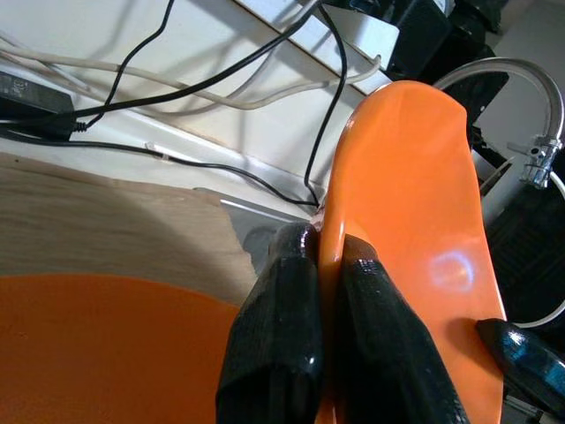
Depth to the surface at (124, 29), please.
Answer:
About 36.5 centimetres.
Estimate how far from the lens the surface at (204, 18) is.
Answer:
About 38.7 centimetres.
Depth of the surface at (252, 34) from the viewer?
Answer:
About 42.0 centimetres.
